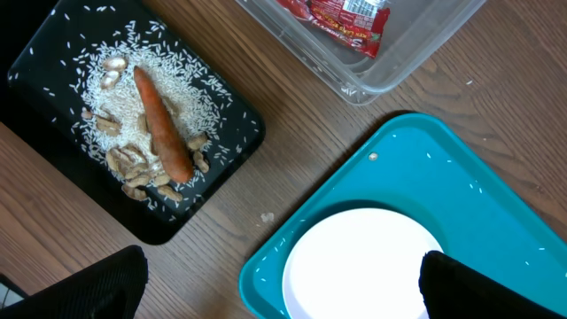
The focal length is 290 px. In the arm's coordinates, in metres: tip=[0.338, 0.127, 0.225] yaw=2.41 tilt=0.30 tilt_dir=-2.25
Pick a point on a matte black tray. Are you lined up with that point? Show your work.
Matte black tray: at (32, 107)
Going straight down, the gripper lands at: (287, 158)
Offset right in the picture ≈ -0.290 m
Offset up in the picture ≈ 0.055 m
Picture right, in the arm's axes = (cos(yaw), sin(yaw)) = (cos(2.41), sin(2.41)) = (-0.744, 0.668)
Picture up, in the arm's axes = (-sin(yaw), cos(yaw)) = (-0.668, -0.744)
Move = offset right × picture right + offset up × picture up = -0.290 × (-0.744, 0.668) + 0.055 × (-0.668, -0.744) = (0.179, -0.235) m
Target = tip + move = (0.338, 0.127) + (0.179, -0.235) = (0.517, -0.108) m
Length of the move = √(0.179² + (-0.235)²) = 0.295 m
Lined up (within 0.02 m)? 0.295 ≥ 0.02, so no
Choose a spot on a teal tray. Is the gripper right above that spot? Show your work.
Teal tray: at (428, 181)
Going straight down, the gripper lands at: (287, 158)
Offset right in the picture ≈ 0.157 m
Offset up in the picture ≈ -0.022 m
Picture right, in the arm's axes = (cos(yaw), sin(yaw)) = (cos(2.41), sin(2.41)) = (-0.744, 0.668)
Picture up, in the arm's axes = (-sin(yaw), cos(yaw)) = (-0.668, -0.744)
Move = offset right × picture right + offset up × picture up = 0.157 × (-0.744, 0.668) + (-0.022) × (-0.668, -0.744) = (-0.102, 0.121) m
Target = tip + move = (0.338, 0.127) + (-0.102, 0.121) = (0.236, 0.248) m
Length of the move = √((-0.102)² + 0.121²) = 0.158 m
Lined up (within 0.02 m)? 0.158 ≥ 0.02, so no
